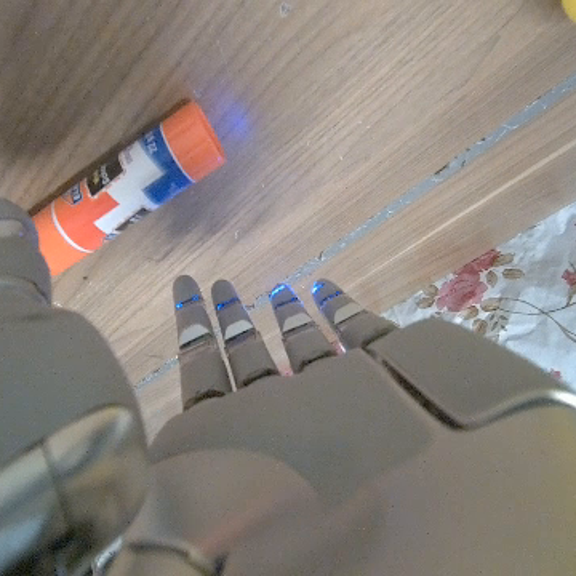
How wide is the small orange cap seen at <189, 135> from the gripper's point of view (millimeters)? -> 20 mm.
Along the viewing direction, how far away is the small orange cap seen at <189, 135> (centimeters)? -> 14.9 cm.
